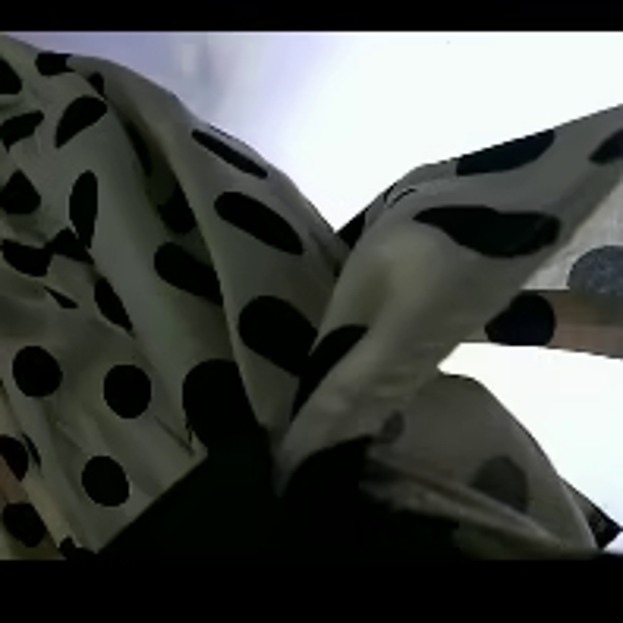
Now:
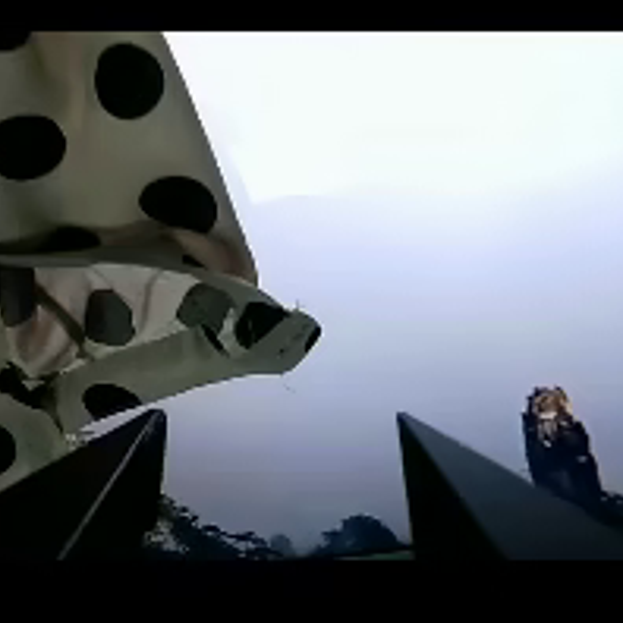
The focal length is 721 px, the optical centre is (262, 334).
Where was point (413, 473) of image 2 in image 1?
on the gripper
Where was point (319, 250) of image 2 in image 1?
out of view
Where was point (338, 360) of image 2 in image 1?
out of view
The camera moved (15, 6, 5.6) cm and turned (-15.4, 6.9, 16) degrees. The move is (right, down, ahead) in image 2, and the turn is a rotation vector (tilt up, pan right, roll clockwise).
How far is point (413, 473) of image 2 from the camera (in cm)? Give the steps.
Match in image 1: it moves with the camera, so can't triangulate
Depth ≈ 18.0 cm
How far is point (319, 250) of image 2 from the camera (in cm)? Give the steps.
Match in image 1: out of view, so can't triangulate
Depth ≈ 28.8 cm
